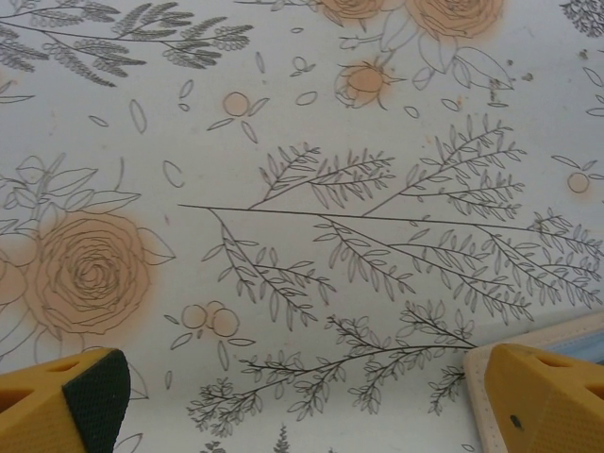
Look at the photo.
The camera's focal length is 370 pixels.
Q: I'd like the distance from the camera to pixel (407, 68).
A: Around 14.2 cm.
Q: Estimate the distance between the camera and pixel (86, 268).
A: Around 12.5 cm.
Q: Determine whether pixel (181, 410) or pixel (525, 382) is closer to the camera.
A: Pixel (525, 382).
Q: Could you work out the distance between pixel (86, 268) and pixel (160, 117)?
A: Around 5.8 cm.
Q: What's the range from the camera to pixel (26, 290)?
A: Around 12.3 cm.
Q: Distance from camera: which is greater, pixel (160, 117) or pixel (70, 438)?
A: Pixel (160, 117).
Q: Could you work out the distance between pixel (181, 410) and pixel (407, 68)?
A: Around 14.7 cm.
